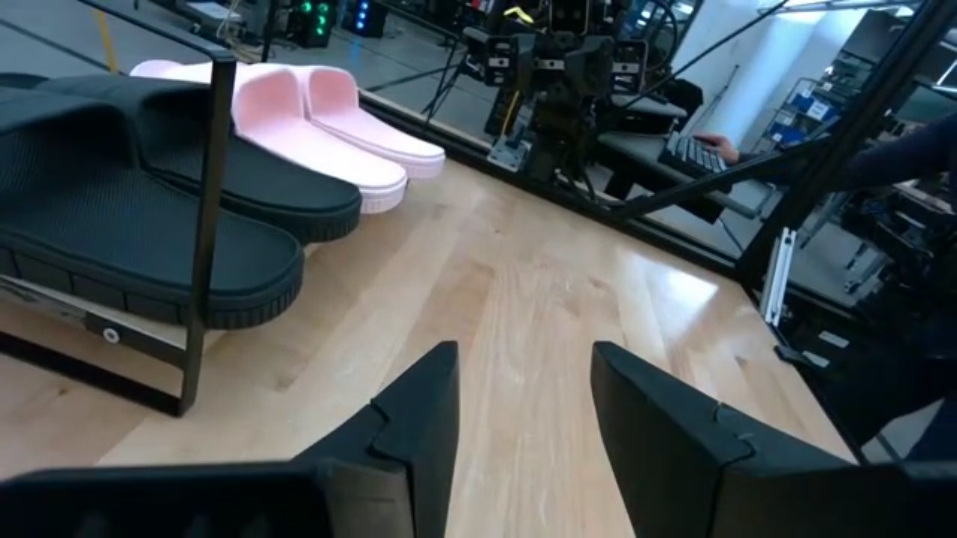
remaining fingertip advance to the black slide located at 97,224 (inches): 5.2
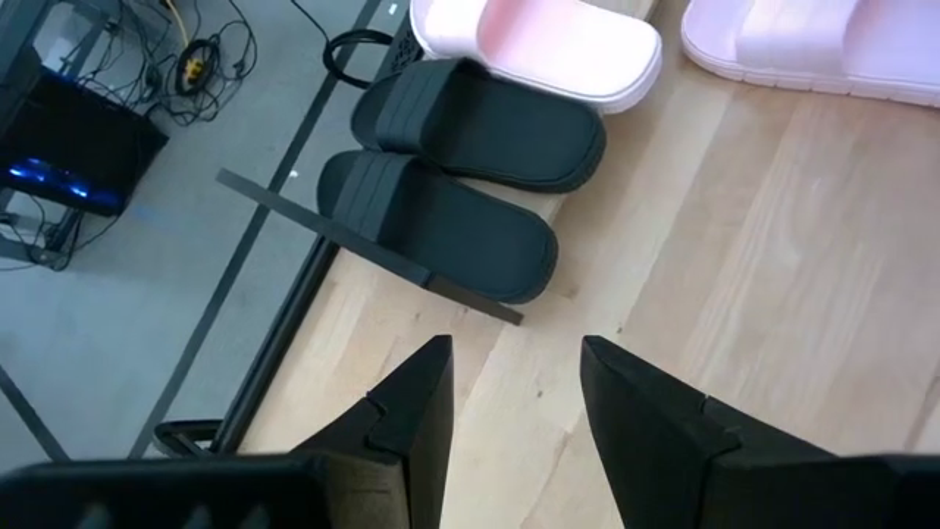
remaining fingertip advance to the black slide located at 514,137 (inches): 12.0
